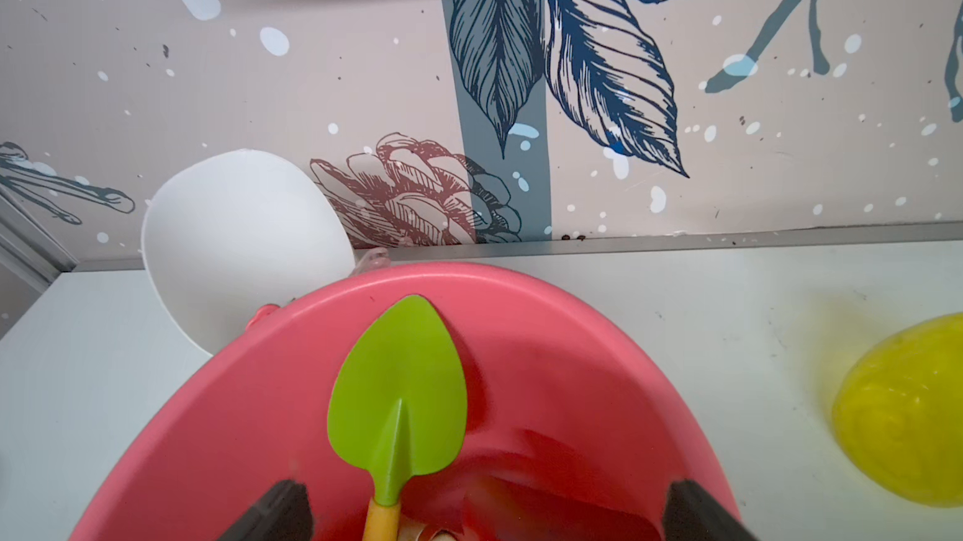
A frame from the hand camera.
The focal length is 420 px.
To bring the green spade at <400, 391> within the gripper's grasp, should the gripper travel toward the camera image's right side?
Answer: No
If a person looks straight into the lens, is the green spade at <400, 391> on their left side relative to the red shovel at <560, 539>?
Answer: No
